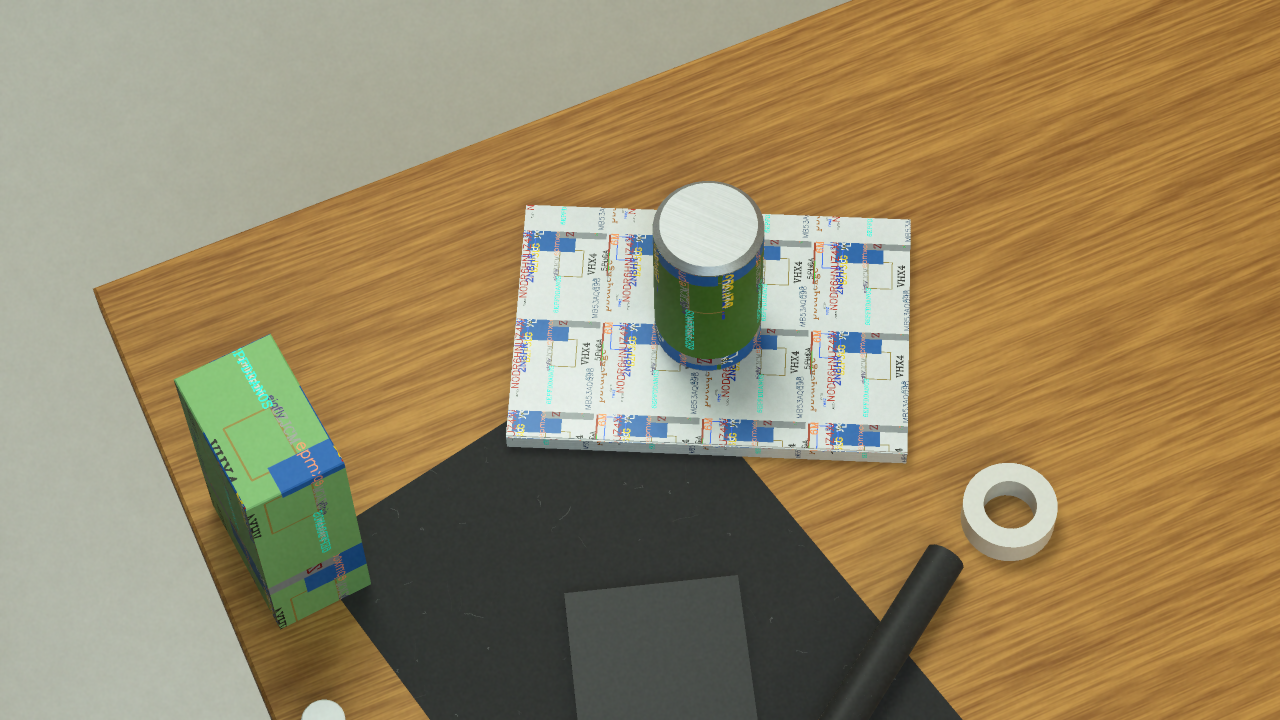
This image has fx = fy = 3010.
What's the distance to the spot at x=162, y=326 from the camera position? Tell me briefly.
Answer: The spot at x=162, y=326 lies at roughly 6.2ft from the camera.
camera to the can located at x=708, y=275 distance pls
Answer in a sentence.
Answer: The camera is separated from the can located at x=708, y=275 by 5.8ft.
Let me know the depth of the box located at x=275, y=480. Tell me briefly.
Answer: The box located at x=275, y=480 is at a depth of 5.5ft.
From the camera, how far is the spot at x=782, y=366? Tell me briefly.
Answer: The depth at the spot at x=782, y=366 is 6.1ft.
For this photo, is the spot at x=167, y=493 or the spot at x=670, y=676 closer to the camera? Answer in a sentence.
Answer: Of the spot at x=670, y=676 and the spot at x=167, y=493, the one nearer the lens is the spot at x=670, y=676.
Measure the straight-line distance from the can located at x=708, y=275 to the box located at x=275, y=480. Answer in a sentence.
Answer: Measured point to point, the can located at x=708, y=275 and the box located at x=275, y=480 are 0.9ft apart.
